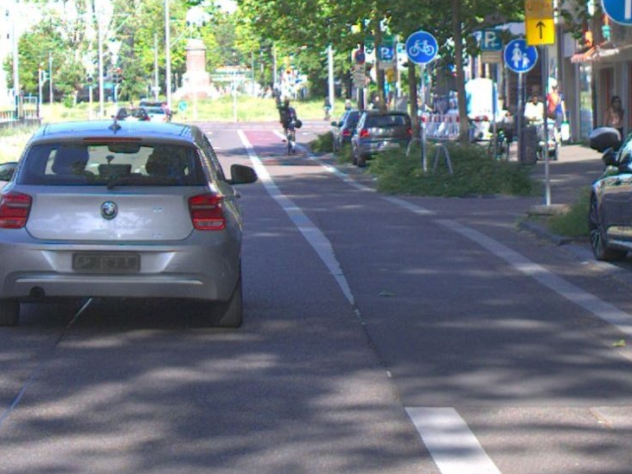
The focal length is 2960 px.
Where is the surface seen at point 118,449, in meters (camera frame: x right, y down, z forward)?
(-0.87, 0.93, 13.12)

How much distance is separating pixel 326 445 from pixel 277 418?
102 cm

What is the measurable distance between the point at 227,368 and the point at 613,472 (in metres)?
4.96

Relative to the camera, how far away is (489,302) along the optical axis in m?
22.6

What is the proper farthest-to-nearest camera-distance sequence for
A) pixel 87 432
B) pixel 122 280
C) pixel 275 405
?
pixel 122 280 > pixel 275 405 > pixel 87 432

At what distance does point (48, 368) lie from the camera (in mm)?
16839

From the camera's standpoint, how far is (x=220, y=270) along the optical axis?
19.1 m

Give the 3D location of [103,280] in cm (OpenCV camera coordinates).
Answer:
(-137, 28, 1899)

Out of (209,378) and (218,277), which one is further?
(218,277)

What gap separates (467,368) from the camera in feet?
56.2

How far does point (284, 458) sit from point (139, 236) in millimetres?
6425

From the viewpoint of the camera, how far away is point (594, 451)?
1335 cm

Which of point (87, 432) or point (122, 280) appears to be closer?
point (87, 432)

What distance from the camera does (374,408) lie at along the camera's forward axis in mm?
14982

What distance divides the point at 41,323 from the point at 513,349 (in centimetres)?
346

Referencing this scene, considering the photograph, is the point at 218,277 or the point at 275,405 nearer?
the point at 275,405

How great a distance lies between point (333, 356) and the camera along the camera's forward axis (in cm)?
1803

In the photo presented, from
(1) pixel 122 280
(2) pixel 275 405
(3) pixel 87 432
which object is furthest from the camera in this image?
(1) pixel 122 280

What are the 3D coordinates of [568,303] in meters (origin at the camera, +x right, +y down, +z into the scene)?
(1.92, 0.50, 22.71)

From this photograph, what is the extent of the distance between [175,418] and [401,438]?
1267 mm

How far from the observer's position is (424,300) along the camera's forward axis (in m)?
22.9

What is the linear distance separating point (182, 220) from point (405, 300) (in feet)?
13.8

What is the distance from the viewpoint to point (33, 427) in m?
13.9
